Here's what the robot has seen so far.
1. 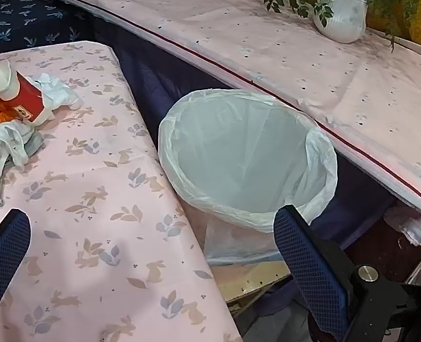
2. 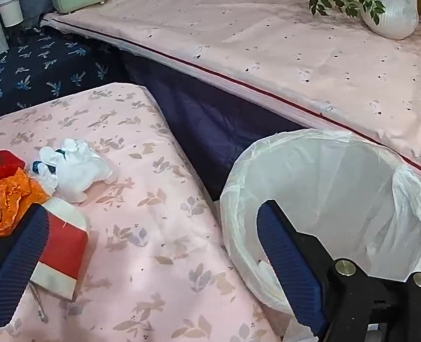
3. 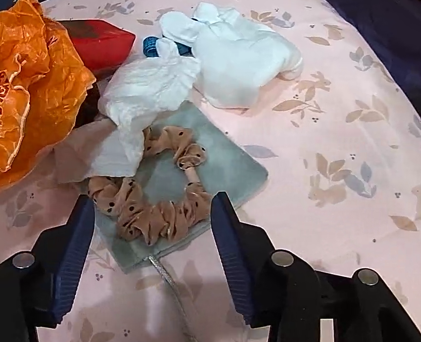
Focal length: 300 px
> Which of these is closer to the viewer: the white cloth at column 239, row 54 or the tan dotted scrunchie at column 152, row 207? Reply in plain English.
Between the white cloth at column 239, row 54 and the tan dotted scrunchie at column 152, row 207, the one that comes first in depth is the tan dotted scrunchie.
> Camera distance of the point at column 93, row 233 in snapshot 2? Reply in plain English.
The estimated depth of the point at column 93, row 233 in snapshot 2 from the camera is 12.2in.
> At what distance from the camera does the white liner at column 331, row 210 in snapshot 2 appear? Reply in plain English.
In camera coordinates, the white liner at column 331, row 210 in snapshot 2 has a depth of 18.1in.
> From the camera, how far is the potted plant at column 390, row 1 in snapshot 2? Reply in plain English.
The camera sees the potted plant at column 390, row 1 in snapshot 2 at a depth of 20.3in.
